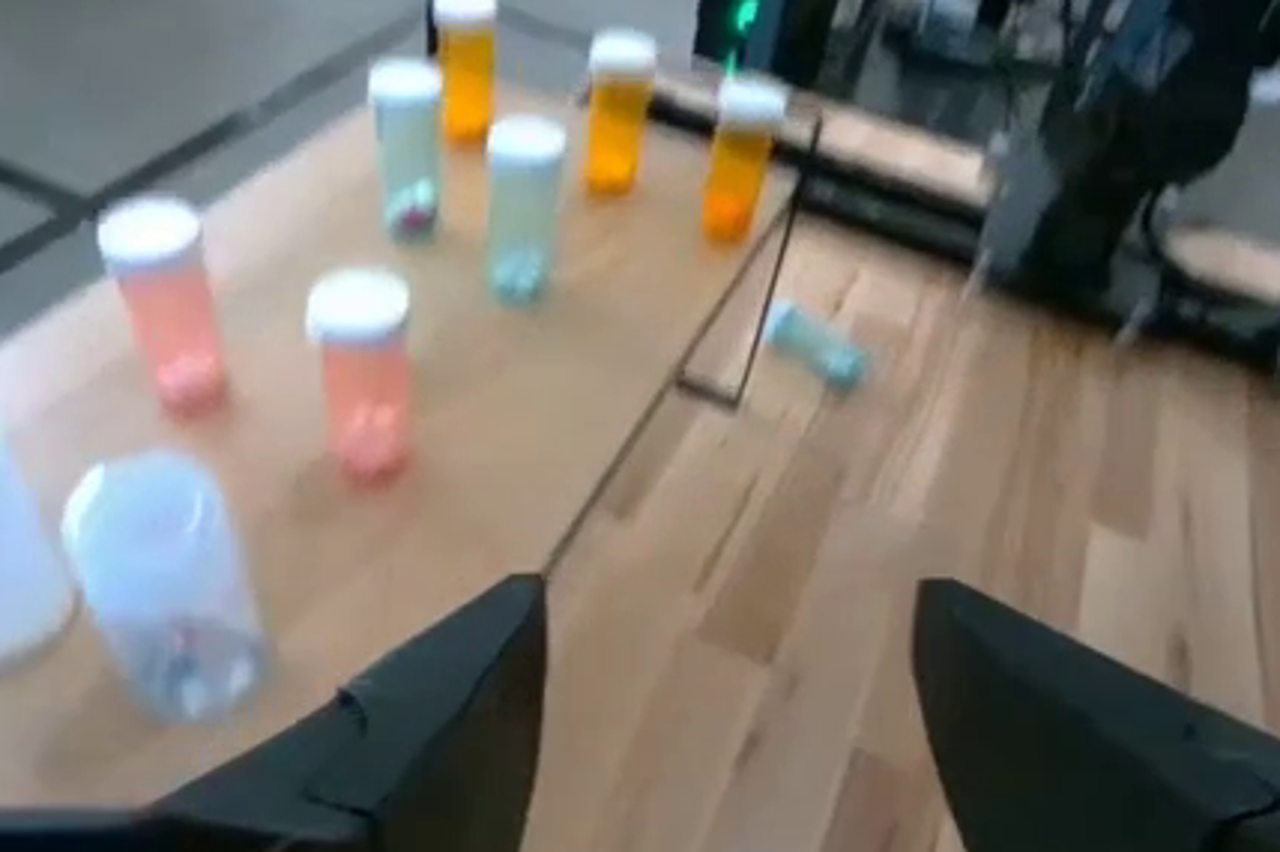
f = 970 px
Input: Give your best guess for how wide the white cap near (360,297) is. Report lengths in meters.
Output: Just about 0.03 meters.
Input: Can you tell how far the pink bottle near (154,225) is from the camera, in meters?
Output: The depth is 0.27 meters.
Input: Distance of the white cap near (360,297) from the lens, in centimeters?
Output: Depth: 26 centimeters.
